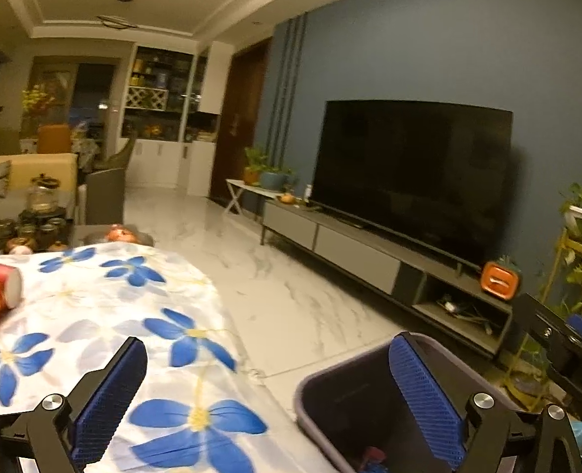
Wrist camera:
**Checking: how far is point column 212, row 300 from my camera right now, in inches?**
15 in

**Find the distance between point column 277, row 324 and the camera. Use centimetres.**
138 cm

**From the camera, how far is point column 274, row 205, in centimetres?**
237 cm

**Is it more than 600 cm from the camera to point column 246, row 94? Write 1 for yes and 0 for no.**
0

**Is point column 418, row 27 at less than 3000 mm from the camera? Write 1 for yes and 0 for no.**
1

